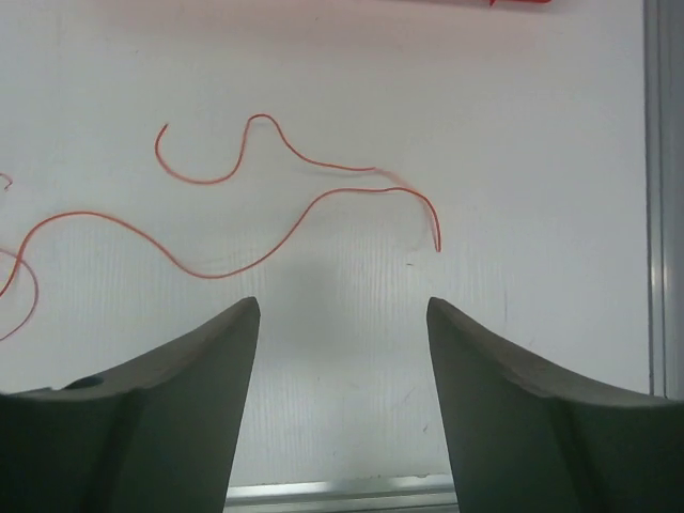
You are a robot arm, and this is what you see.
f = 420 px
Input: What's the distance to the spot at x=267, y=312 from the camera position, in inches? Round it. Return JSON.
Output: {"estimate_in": 14}
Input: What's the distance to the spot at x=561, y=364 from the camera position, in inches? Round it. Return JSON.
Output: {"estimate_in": 15}
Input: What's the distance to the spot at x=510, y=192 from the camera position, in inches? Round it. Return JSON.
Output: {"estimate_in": 15}
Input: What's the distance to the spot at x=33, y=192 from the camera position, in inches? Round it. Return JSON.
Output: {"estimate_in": 13}
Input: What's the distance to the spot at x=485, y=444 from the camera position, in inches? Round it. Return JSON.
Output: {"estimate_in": 4}
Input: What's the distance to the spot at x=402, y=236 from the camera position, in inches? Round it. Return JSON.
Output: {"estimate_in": 15}
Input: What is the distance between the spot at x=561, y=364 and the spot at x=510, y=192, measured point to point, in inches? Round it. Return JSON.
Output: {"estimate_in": 6}
